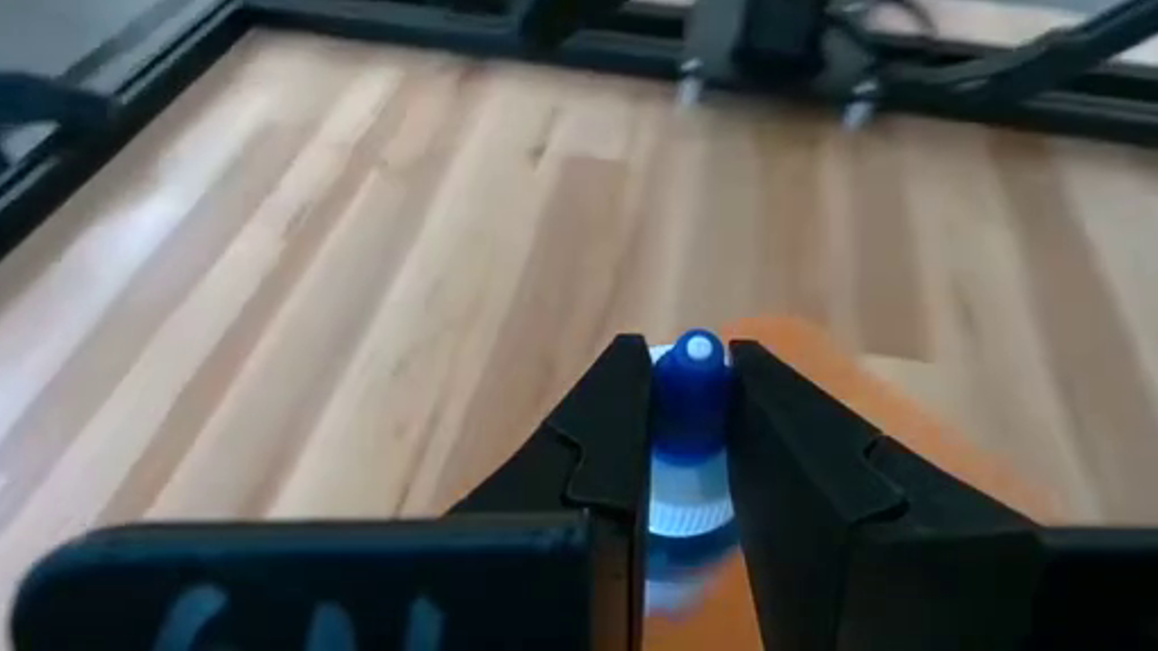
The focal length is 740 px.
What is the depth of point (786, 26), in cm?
46.1
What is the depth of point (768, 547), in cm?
8.4
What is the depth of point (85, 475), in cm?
27.5
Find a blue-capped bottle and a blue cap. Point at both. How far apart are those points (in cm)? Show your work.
Blue-capped bottle: pixel (689, 525), depth ≈ 10.8 cm
Blue cap: pixel (693, 373), depth ≈ 9.8 cm
Offset in the image plane ≈ 2.4 cm
Depth offset = 10.8 - 9.8 = 1.0 cm
Straight-line distance = √(offset in the image plane² + depth offset²) = √(2.4² + 1.0²) = 2.6 cm
